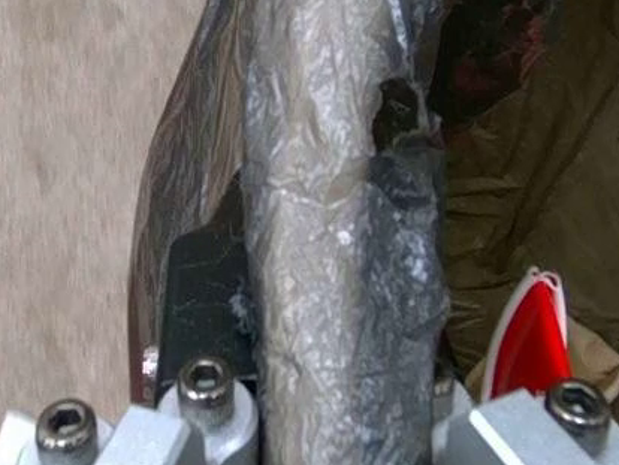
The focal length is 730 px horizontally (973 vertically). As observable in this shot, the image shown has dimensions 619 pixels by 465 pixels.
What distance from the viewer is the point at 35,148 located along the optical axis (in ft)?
1.971

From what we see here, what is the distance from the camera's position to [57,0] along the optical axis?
26.49 inches

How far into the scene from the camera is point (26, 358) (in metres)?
0.524

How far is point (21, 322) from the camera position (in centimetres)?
53.5

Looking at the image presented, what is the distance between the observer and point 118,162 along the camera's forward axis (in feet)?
1.964

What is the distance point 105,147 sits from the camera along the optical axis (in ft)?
1.982
